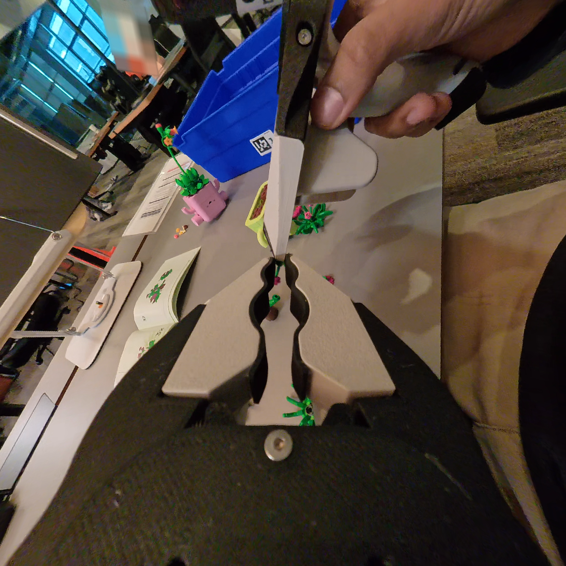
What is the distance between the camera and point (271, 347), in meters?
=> 0.231 meters.
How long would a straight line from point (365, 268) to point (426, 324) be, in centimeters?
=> 6.7 centimeters.
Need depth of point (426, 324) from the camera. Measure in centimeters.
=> 16.7 centimeters.
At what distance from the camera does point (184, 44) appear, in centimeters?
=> 199.3 centimeters.
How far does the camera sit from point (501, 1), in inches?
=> 3.9 inches.
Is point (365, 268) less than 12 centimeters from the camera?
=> No.
